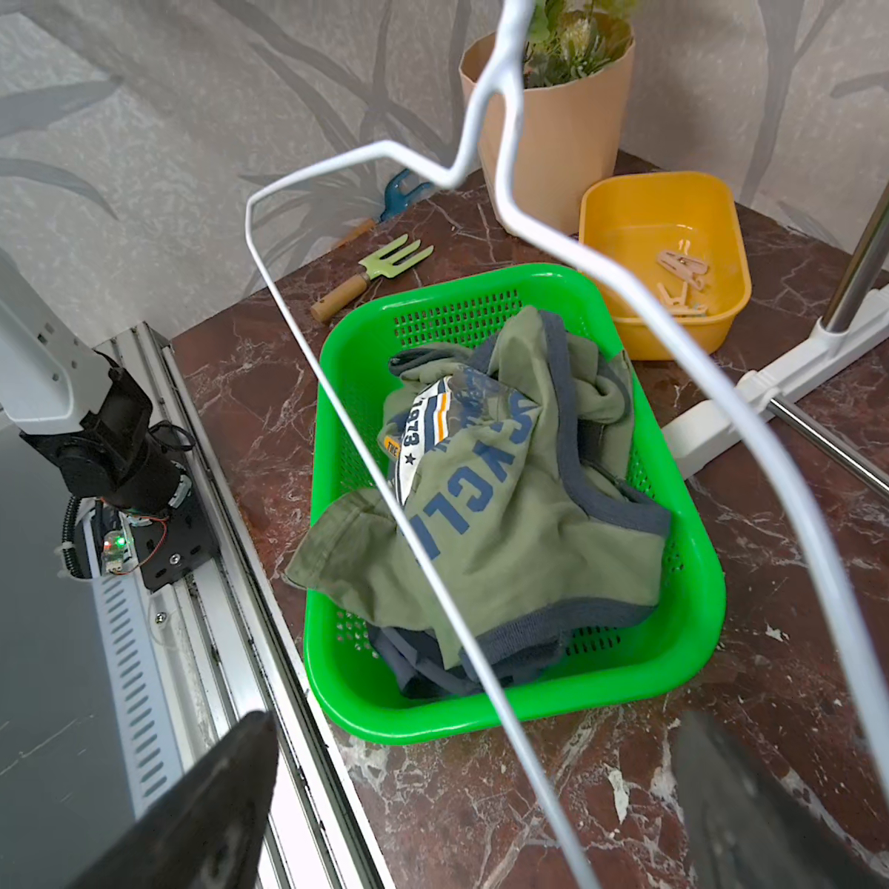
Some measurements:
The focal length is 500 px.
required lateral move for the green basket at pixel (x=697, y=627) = Right
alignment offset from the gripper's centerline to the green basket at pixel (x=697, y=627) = 5.1 in to the right, 5.1 in down
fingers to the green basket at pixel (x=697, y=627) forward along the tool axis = 6.1 in
